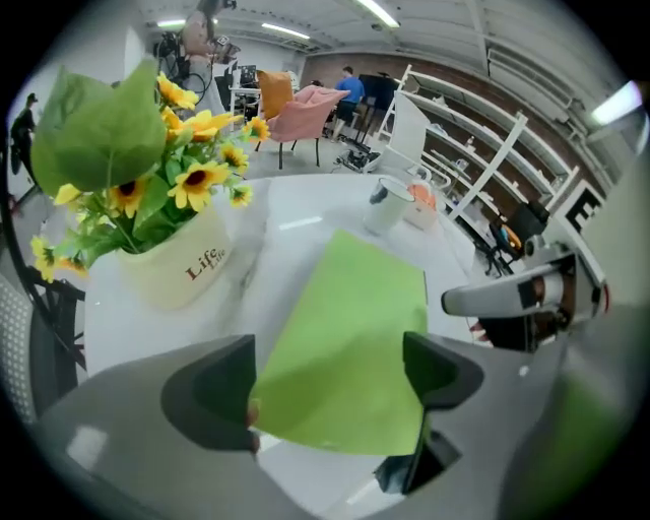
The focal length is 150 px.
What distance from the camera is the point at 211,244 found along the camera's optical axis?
0.131 meters

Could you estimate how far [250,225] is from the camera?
0.733 feet

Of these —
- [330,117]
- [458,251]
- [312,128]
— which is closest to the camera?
[458,251]

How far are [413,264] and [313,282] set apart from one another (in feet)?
0.726

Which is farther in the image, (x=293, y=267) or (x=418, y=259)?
(x=418, y=259)

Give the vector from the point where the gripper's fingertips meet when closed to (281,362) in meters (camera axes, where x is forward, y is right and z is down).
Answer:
(0.004, -0.049, 0.035)

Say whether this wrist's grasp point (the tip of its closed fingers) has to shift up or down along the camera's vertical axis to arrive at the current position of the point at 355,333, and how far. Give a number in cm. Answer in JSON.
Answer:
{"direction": "down", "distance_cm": 2.2}

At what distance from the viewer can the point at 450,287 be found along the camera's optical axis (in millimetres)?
282

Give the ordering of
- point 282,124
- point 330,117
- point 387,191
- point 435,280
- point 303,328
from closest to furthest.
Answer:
point 303,328 < point 387,191 < point 435,280 < point 282,124 < point 330,117

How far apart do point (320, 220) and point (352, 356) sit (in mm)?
225

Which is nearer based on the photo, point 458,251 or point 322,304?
point 322,304

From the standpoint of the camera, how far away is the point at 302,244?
0.232m

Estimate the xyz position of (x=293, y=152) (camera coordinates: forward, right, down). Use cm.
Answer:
(167.1, -46.4, -134.9)

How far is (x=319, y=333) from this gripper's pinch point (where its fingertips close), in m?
0.038

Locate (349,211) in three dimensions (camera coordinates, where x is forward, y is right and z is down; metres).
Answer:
(0.329, 0.044, -0.107)

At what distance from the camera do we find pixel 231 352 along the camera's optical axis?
0.064 m

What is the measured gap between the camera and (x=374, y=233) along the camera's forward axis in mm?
305

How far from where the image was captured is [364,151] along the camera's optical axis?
2.898 meters

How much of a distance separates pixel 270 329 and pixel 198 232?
119 mm

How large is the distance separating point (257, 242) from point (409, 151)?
106.3 cm

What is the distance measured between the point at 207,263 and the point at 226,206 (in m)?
0.152

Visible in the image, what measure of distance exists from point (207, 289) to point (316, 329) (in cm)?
13.2

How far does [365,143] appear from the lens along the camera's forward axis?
3.073 m

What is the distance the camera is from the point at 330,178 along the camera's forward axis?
41.4 centimetres

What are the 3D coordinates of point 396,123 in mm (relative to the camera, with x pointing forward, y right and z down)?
(592, 342, -701)

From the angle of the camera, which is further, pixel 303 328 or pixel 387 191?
pixel 387 191

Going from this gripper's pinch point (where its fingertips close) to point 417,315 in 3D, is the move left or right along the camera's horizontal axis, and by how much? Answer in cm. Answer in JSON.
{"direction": "right", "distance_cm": 10.5}
